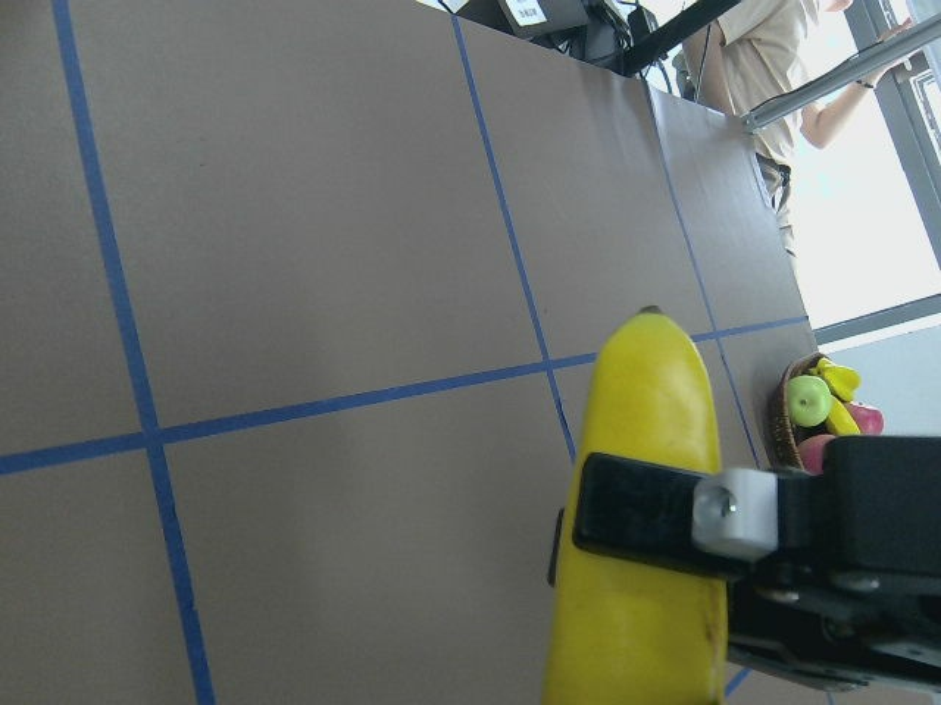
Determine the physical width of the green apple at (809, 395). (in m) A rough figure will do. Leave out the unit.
0.06
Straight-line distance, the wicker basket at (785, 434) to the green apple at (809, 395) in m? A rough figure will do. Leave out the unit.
0.08
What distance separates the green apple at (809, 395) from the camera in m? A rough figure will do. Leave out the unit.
1.02
